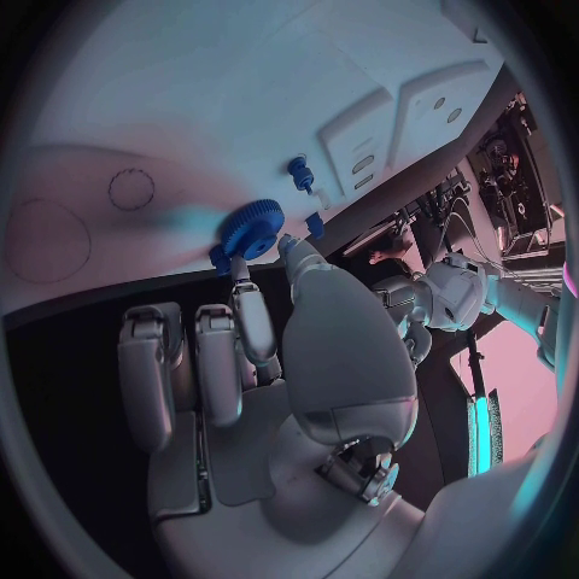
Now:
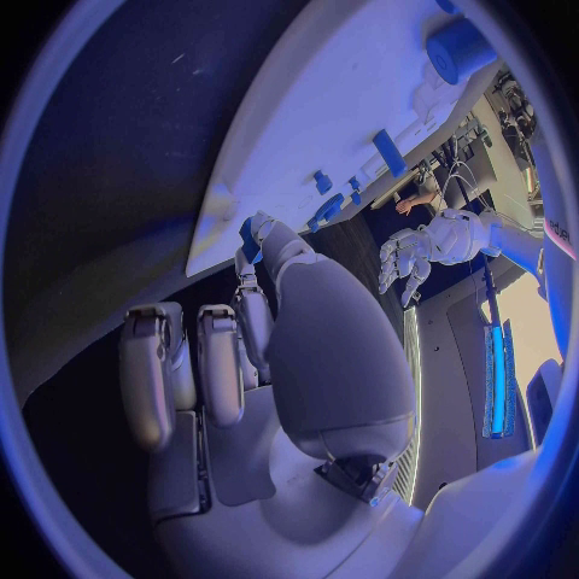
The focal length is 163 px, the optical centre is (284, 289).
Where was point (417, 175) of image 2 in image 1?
[393, 228]
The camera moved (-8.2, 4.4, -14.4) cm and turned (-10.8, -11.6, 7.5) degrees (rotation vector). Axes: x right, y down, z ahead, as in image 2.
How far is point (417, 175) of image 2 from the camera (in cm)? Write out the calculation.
Match in image 1: (393, 228)
Lens distortion: too large to triangulate
Depth ≈ 112.7 cm
